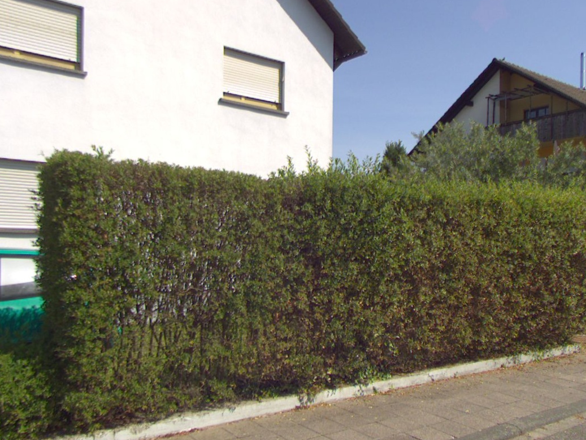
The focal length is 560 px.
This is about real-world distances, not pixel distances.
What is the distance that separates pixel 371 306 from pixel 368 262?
0.48 m

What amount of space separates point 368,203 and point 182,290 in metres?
2.00

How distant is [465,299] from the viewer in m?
6.55

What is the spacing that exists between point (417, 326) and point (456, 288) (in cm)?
62

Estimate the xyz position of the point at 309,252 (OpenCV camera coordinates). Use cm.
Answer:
(14, 28, 504)

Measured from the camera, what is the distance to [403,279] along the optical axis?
598 cm

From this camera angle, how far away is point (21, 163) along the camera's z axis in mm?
9533

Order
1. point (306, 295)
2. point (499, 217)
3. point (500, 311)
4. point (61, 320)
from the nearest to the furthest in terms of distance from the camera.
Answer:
point (61, 320) → point (306, 295) → point (499, 217) → point (500, 311)

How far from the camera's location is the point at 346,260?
5.37m

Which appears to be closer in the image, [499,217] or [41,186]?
[41,186]

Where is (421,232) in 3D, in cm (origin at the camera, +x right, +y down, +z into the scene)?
(133, 13, 590)

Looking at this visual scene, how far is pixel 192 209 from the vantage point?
4398 millimetres

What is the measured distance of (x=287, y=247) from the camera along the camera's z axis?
5017mm

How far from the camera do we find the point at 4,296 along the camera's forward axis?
5075mm

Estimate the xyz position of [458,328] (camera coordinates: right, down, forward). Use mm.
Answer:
(1931, 1227, 6618)

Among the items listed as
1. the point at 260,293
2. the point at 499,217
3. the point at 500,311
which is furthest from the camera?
the point at 500,311

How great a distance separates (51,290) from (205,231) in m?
1.23

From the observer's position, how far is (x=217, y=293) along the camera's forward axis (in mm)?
4682

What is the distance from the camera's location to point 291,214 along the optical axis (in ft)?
16.3

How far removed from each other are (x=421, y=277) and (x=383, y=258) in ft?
2.51

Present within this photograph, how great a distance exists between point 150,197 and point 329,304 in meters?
1.94

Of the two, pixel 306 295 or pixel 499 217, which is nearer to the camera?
pixel 306 295
